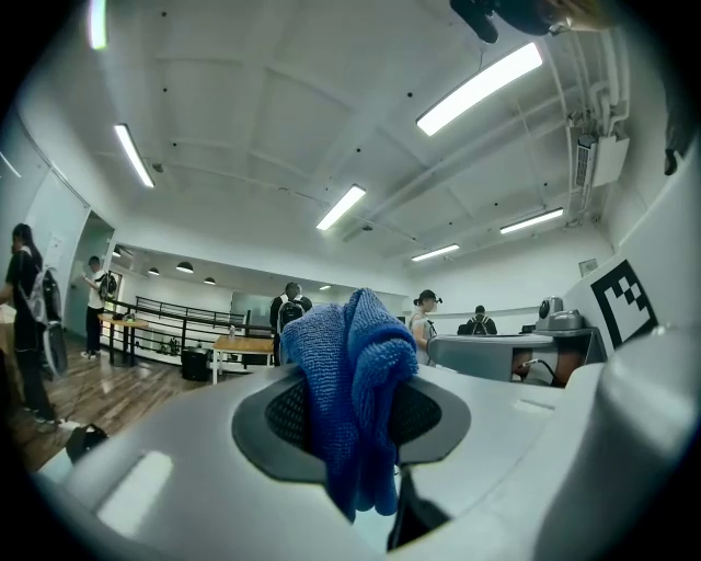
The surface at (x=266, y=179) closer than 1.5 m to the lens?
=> no
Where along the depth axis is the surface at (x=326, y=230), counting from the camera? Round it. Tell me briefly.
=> In camera coordinates, the surface at (x=326, y=230) has a depth of 4.2 m.
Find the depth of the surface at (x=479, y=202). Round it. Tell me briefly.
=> Relative to the camera, the surface at (x=479, y=202) sits at a depth of 2.6 m.
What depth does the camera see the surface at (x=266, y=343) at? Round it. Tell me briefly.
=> The camera sees the surface at (x=266, y=343) at a depth of 2.6 m.
